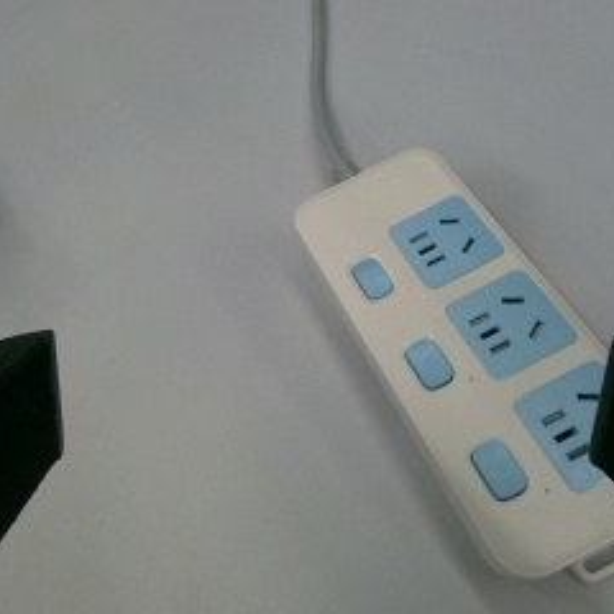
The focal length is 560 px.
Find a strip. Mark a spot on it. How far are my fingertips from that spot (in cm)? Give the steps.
Where the fingertips would meet: at (311, 339), depth ≈ 11.2 cm
Strip: at (469, 346), depth ≈ 20.1 cm
Forward = object depth − fingertip depth = 20.1 − 11.2 = 8.9 cm
Right of the fingertips ≈ 6.4 cm
Down from the fingertips ≈ 0.8 cm
Straight-line distance = √(forward² + right² + down²) = √(8.9² + 6.4² + 0.8²) = 11.0 cm
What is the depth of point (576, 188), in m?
0.251
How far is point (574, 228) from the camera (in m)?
0.243
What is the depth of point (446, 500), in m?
0.206
